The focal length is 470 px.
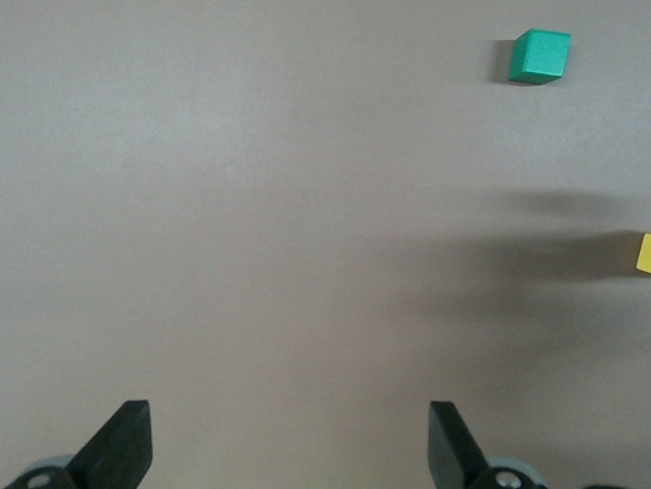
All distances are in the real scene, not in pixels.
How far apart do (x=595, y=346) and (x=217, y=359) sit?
538 mm

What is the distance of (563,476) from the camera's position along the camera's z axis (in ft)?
2.285

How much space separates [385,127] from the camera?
2.042 feet

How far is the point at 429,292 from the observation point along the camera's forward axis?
2.152ft

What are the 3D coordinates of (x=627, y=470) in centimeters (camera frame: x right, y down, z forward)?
(44.6, 33.4, 69.3)

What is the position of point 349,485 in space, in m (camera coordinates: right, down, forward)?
(0.035, 0.365, 0.705)

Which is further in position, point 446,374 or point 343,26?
point 446,374

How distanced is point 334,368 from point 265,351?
0.336 ft

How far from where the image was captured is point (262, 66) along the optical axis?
0.612 m

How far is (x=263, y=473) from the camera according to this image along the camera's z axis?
704mm

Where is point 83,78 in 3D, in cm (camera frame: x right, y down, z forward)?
(-31.9, -21.8, 61.8)

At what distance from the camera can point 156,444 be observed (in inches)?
27.54

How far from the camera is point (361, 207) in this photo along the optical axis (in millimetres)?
639

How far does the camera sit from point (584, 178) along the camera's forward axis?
63.0 cm

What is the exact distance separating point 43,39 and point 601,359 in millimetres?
875

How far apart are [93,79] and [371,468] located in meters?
0.672

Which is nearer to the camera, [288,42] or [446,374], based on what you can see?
[288,42]

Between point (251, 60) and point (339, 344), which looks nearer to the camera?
point (251, 60)

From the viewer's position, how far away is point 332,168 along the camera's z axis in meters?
0.632

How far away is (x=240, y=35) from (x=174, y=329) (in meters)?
0.409

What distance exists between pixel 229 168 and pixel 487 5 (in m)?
0.388
